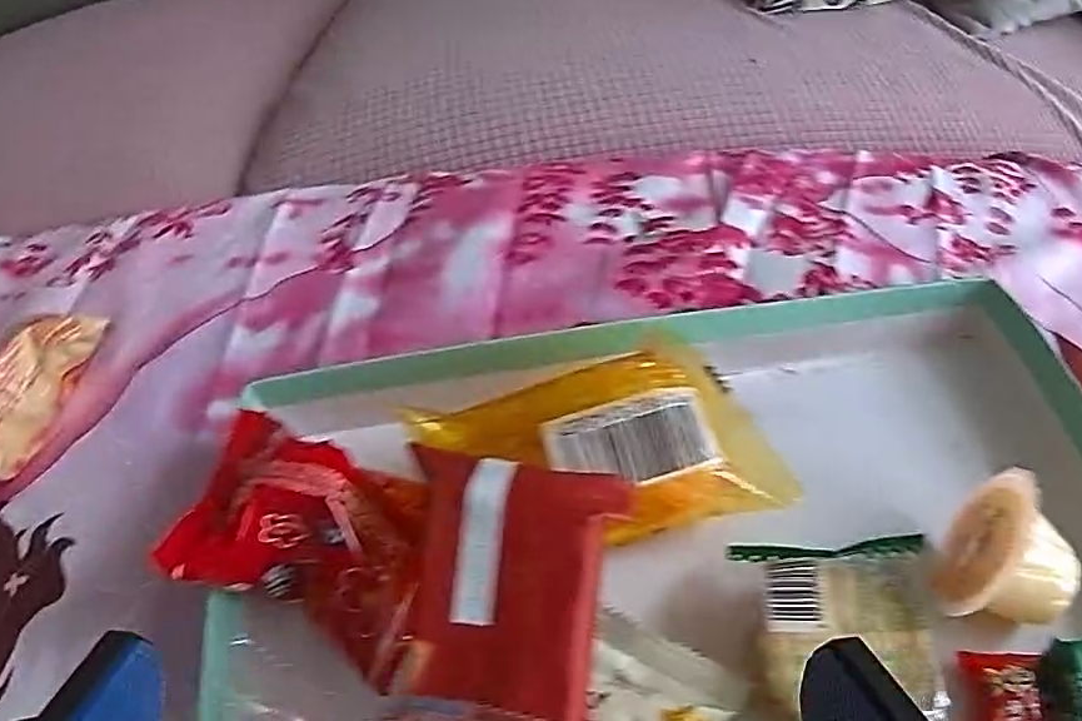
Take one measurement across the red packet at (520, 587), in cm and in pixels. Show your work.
Physical span ~ 4.3 cm
Opposite edges: (415, 566), (598, 604)
Span in the image = sqrt((598 - 415)**2 + (604 - 566)**2) = 187 px
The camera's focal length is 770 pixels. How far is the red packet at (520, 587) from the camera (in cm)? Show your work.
Depth = focal length * physical span / span in the image = 770 * 4.3 / 187 = 17.7 cm
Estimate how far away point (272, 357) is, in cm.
31.2
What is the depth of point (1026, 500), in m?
0.17
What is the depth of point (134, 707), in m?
0.10
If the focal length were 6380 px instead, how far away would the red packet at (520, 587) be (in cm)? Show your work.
Depth = focal length * physical span / span in the image = 6380 * 4.3 / 187 = 146.7 cm
